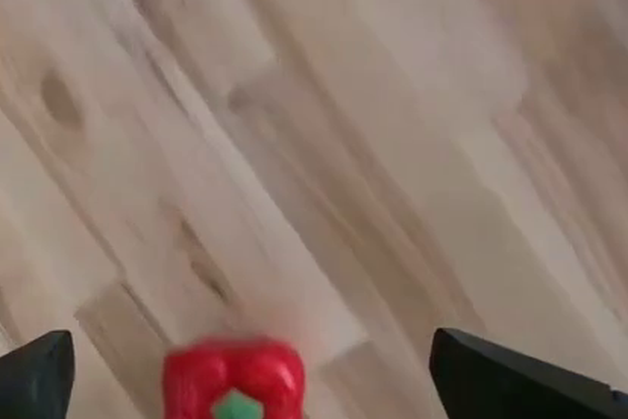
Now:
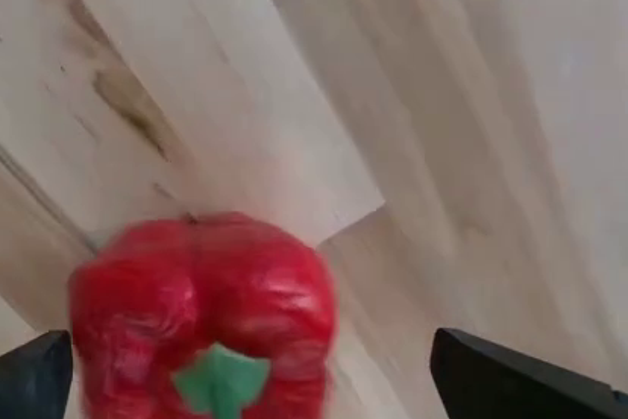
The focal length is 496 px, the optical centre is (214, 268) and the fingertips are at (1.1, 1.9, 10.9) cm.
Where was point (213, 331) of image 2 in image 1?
[233, 385]
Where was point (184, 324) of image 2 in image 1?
[218, 380]
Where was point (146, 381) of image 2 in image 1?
[197, 413]
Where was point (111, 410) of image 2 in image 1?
out of view
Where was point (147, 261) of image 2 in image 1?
[201, 349]
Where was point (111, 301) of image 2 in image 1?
[180, 368]
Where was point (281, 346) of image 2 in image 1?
[270, 396]
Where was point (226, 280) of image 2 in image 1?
[241, 354]
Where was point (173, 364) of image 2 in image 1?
[211, 403]
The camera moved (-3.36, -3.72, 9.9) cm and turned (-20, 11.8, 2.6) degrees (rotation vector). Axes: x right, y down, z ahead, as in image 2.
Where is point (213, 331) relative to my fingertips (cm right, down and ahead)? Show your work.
In image 1: (233, 385)
Lens distortion: small
With the camera's turn undone = (233, 385) rotated by (20, -11.8, -2.6) degrees = (131, 211)
Shift in y = 211 - 331 = -120 px
Pixels from centre = 211 - 268 = -57 px
Depth = (focal length · move down - pixels from centre · move ahead) / shift = (496 · (-3.72) - (-57) · 9.9) / (-120) = (-1845.12 - (-564.3)) / (-120) = -1280.82 / (-120) = 10.7 cm
Right of the camera = (x - centre x) · depth / focal length = (213 - 214) · 10.7 / 496 = 0.0 cm
Down from the camera = (y - centre y) · depth / focal length = (331 - 268) · 10.7 / 496 = 1.4 cm
Offset = (right, down, depth) - fingertips = (0.0, 1.4, 10.7) - (1.1, 1.9, 10.9) = (-1.1, -0.5, -0.2) cm
Between the fingers? yes
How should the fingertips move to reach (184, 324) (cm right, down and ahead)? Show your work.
In image 1: (218, 380)
Lens distortion: small
With the camera's turn undone = (218, 380) rotated by (20, -11.8, -2.6) degrees = (115, 207)
Shift in y = 207 - 324 = -117 px
Pixels from centre = 207 - 268 = -61 px
Depth = (focal length · move down - pixels from centre · move ahead) / shift = (496 · (-3.72) - (-61) · 9.9) / (-117) = (-1845.12 - (-603.9)) / (-117) = -1241.22 / (-117) = 10.6 cm
Right of the camera = (x - centre x) · depth / focal length = (184 - 214) · 10.6 / 496 = -0.6 cm
Down from the camera = (y - centre y) · depth / focal length = (324 - 268) · 10.6 / 496 = 1.2 cm
Offset = (right, down, depth) - fingertips = (-0.6, 1.2, 10.6) - (1.1, 1.9, 10.9) = (-1.7, -0.7, -0.3) cm
Between the fingers? yes
